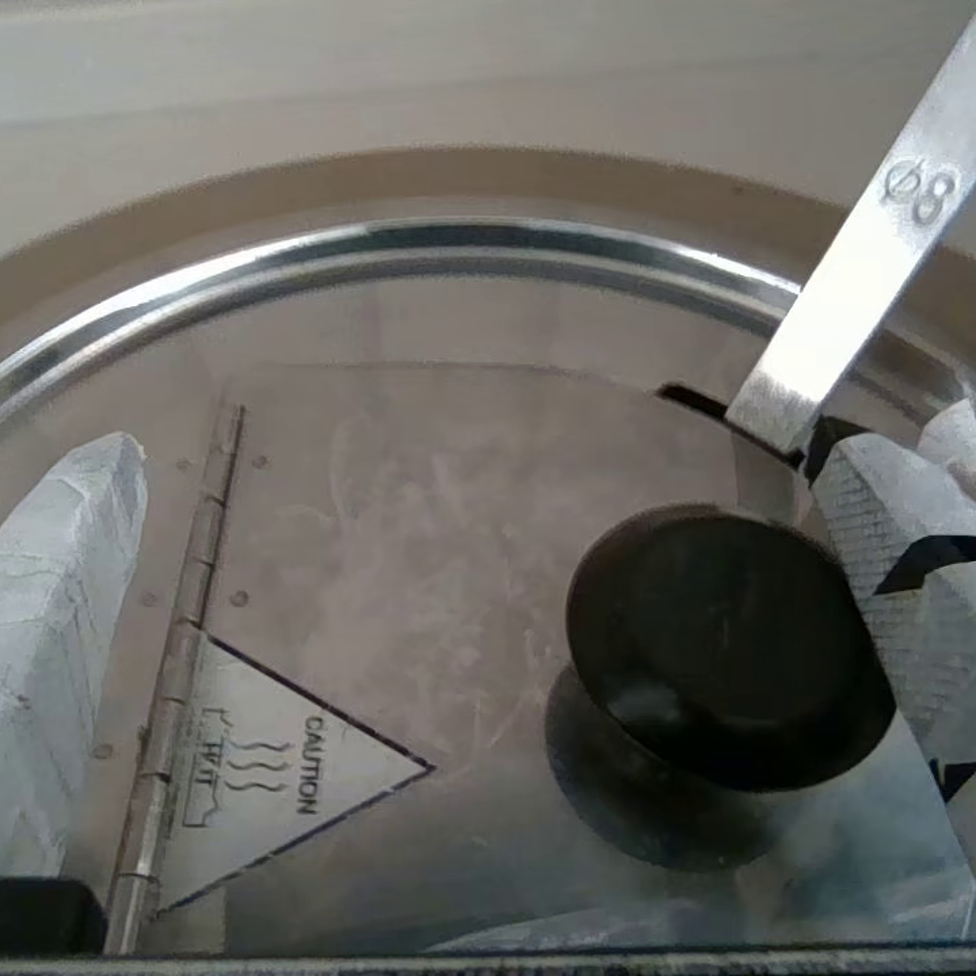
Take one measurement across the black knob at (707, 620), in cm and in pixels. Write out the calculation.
True size ≈ 4.1 cm
Opposite edges: (658, 508), (782, 791)
Apparent size = √((782 - 658)² + (791 - 508)²) = 309 px
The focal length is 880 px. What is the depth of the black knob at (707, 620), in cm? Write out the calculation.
Distance = focal length · true size / apparent size = 880 · 4.1 / 309 = 11.7 cm
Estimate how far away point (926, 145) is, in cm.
13.8
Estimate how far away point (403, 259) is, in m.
0.20
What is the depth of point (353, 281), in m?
0.20
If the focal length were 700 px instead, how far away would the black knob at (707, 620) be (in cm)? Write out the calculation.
Distance = focal length · true size / apparent size = 700 · 4.1 / 309 = 9.3 cm
